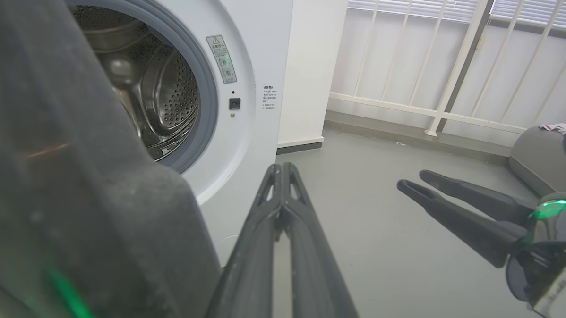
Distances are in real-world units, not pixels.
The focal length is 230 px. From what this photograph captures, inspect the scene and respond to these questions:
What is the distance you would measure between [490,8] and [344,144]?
1.10 m

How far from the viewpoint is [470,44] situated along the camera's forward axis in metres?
1.28

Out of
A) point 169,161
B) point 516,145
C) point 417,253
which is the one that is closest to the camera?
point 169,161

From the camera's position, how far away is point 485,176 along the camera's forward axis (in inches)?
50.47

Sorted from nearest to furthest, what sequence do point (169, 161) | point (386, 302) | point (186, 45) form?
point (186, 45), point (169, 161), point (386, 302)

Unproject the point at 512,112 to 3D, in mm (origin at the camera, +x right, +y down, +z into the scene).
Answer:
(1449, -297, 1376)

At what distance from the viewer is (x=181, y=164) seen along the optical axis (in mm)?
454

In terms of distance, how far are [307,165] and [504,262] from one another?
3.464ft

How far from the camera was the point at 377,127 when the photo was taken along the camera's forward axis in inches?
65.94

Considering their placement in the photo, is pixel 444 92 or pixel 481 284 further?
pixel 444 92

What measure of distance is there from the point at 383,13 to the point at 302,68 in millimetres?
748

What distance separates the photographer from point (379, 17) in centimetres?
142.0

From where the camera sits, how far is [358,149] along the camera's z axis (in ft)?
4.69

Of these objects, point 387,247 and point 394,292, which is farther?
point 387,247

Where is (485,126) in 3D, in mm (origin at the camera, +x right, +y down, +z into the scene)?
(1333, -216, 1459)

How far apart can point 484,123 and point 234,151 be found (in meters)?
1.71

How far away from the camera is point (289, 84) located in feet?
3.73

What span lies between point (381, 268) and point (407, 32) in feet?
4.59

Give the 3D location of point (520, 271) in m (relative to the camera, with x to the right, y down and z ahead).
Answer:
(0.154, 0.073, 0.140)

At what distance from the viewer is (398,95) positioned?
1.60 m

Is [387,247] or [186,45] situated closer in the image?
[186,45]

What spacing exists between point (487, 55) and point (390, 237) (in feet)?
4.30

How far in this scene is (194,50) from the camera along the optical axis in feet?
1.23
